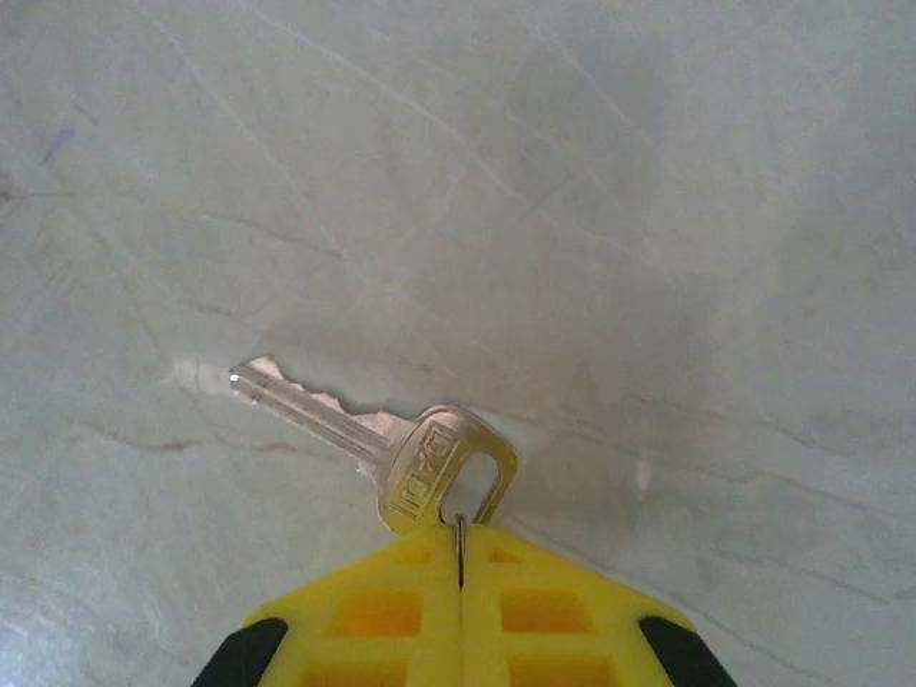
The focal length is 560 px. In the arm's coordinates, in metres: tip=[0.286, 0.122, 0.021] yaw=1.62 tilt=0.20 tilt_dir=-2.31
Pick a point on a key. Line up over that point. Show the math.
Key: at (417, 467)
Going straight down, the gripper lands at: (469, 512)
Gap right in the image ≈ -0.010 m
Gap up in the image ≈ 0.009 m
Image right, in the arm's axes = (cos(yaw), sin(yaw)) = (cos(1.62), sin(1.62)) = (-0.049, 0.999)
Image up, in the arm's axes = (-sin(yaw), cos(yaw)) = (-0.999, -0.049)
Move = gap right · image right + gap up · image up = -0.010 · (-0.049, 0.999) + 0.009 · (-0.999, -0.049) = (-0.009, -0.010) m
New position = tip + move = (0.286, 0.122) + (-0.009, -0.010) = (0.277, 0.112) m
Distance to move = √((-0.009)² + (-0.010)²) = 0.013 m
Lined up before moving (within 0.02 m)? 0.013 < 0.02, so yes
